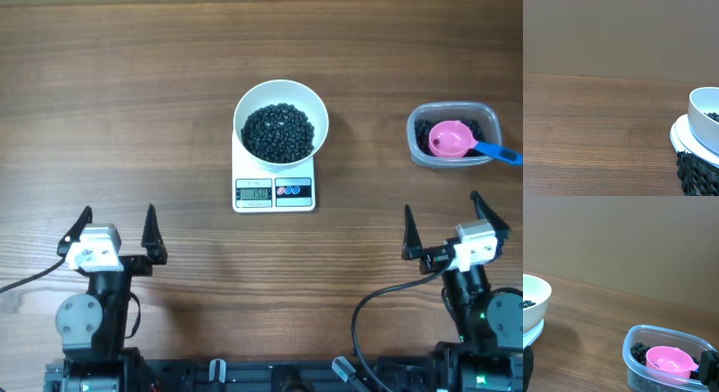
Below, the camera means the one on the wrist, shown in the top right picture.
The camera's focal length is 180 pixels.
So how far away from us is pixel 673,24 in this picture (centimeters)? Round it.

57 cm.

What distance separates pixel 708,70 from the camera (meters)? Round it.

0.66 m.

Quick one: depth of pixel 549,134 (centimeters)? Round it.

34 cm.

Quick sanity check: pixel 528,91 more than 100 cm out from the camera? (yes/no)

No.

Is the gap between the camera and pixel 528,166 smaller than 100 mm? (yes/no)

No.

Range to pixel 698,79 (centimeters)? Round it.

67 cm.

